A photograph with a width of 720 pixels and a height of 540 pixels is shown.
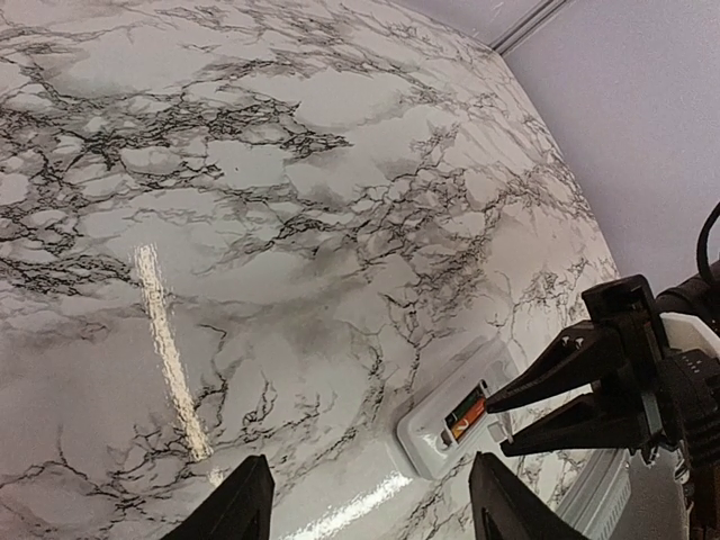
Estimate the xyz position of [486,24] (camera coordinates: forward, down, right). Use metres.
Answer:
(0.657, -0.539, 0.254)

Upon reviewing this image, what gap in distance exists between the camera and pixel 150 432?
153mm

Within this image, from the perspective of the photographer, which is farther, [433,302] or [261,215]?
[433,302]

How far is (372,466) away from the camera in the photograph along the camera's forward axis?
0.699 feet

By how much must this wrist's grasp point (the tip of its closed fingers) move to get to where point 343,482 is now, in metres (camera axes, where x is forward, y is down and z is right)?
(0.106, 0.065, -0.015)

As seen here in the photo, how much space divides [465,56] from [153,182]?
57.9 cm

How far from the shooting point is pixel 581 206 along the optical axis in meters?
0.611

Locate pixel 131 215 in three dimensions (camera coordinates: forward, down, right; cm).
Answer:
(18.5, -3.5, -13.4)

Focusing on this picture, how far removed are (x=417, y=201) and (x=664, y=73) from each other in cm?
64.1

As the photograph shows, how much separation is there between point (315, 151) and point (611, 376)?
0.255 meters

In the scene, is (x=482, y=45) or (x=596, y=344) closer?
(x=596, y=344)

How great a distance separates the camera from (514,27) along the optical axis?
2.248 feet

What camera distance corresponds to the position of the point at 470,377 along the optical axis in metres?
0.259

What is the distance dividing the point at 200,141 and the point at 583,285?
19.94 inches

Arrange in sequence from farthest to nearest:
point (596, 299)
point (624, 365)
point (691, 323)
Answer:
point (596, 299), point (624, 365), point (691, 323)

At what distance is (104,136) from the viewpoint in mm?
187

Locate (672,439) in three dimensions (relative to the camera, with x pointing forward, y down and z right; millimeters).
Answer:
(148, 88, 167)

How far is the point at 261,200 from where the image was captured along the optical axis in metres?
0.239

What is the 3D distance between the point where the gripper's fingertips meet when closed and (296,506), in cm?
11.8

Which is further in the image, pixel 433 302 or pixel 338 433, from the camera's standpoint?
pixel 433 302

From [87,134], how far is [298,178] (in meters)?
0.151

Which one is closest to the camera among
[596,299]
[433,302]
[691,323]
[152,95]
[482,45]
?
[691,323]

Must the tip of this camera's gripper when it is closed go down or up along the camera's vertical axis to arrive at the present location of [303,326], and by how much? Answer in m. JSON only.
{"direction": "up", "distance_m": 0.024}

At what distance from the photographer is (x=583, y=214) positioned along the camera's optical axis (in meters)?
0.599

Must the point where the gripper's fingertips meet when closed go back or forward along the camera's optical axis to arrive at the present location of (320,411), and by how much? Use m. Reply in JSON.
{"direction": "forward", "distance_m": 0.116}

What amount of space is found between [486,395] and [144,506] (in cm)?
23.0

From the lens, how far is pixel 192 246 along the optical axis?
0.201 meters
